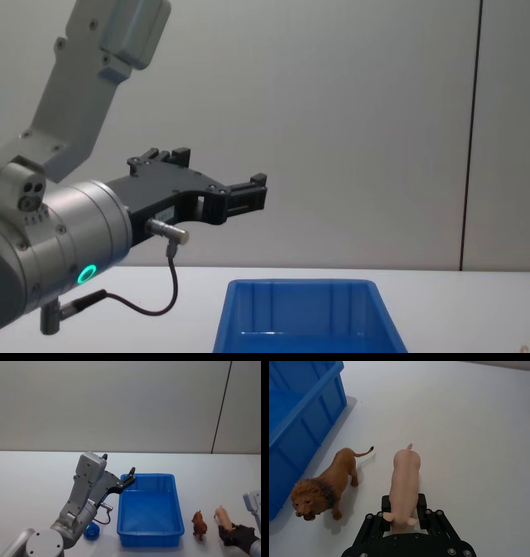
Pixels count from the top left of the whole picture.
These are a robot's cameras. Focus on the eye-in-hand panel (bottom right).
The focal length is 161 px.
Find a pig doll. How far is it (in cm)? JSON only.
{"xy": [405, 471], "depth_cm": 15.7}
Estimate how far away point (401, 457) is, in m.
0.168
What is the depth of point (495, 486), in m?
0.206
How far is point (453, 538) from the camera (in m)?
0.118
